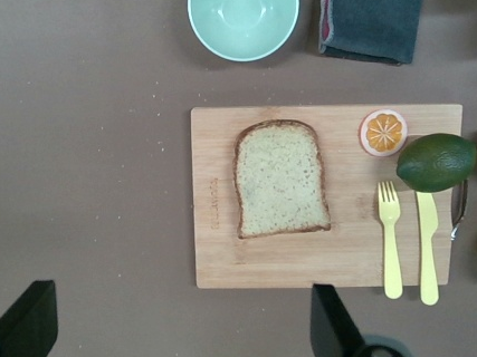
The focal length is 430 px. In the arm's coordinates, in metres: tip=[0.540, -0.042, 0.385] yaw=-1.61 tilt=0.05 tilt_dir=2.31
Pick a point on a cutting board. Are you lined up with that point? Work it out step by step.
Cutting board: pixel (325, 258)
Going straight down, the gripper lands at: (214, 139)
Offset right in the picture ~ 0.141 m
Offset up in the picture ~ -0.158 m
Picture right, in the arm's axes = (cos(yaw), sin(yaw)) = (cos(-1.61), sin(-1.61)) = (-0.039, -0.999)
Picture up, in the arm's axes = (-sin(yaw), cos(yaw)) = (0.999, -0.039)
Move = offset right * picture right + offset up * picture up = 0.141 * (-0.039, -0.999) + (-0.158) * (0.999, -0.039) = (-0.163, -0.135) m
Target = tip + move = (0.540, -0.042) + (-0.163, -0.135) = (0.377, -0.177) m
Distance to move = sqrt((-0.163)**2 + (-0.135)**2) = 0.212 m
Lined up (within 0.02 m)? 0.212 >= 0.02, so no
